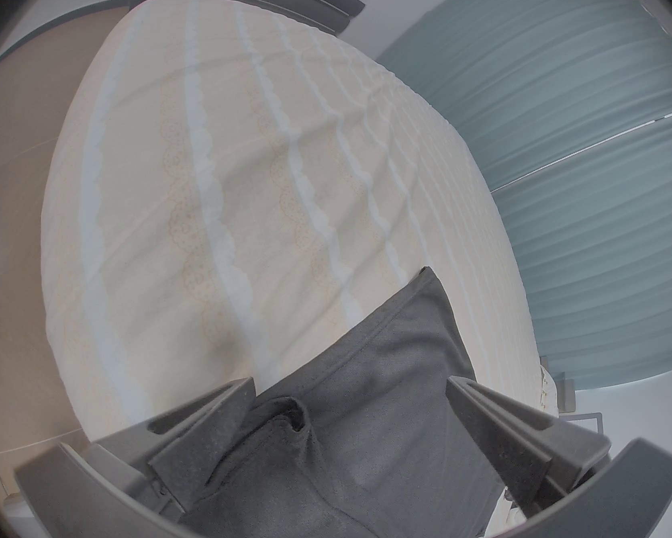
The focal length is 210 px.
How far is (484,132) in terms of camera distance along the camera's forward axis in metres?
1.144

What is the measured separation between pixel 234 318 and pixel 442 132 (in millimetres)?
841

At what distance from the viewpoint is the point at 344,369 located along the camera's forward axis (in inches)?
5.31

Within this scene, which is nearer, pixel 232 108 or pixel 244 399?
pixel 244 399

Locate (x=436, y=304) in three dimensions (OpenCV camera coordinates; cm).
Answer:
(11.4, 4.0, 21.9)

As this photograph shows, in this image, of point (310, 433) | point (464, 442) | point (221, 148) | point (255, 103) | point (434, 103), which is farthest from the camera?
point (434, 103)

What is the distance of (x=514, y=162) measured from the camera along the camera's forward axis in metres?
1.053

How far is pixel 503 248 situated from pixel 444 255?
2.075 feet

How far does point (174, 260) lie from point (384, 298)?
0.528 feet

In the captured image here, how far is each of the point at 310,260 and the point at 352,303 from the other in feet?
0.155

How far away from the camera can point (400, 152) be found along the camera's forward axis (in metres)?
0.302

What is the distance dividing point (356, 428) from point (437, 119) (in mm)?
970

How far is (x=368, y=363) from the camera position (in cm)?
14.8

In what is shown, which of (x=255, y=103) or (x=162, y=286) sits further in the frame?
(x=255, y=103)

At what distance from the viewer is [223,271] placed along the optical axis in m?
0.114

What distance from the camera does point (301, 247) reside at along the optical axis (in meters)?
0.149

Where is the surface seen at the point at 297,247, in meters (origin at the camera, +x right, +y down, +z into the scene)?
(-0.027, -0.015, 0.147)

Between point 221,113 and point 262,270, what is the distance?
135 mm

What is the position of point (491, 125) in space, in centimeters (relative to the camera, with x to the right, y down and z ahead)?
(109.4, -105.2, 108.9)

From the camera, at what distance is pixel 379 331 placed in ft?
0.533

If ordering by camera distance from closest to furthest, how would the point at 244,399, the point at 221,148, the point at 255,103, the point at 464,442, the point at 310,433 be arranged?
the point at 244,399 < the point at 310,433 < the point at 221,148 < the point at 255,103 < the point at 464,442

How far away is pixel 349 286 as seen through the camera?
165 mm
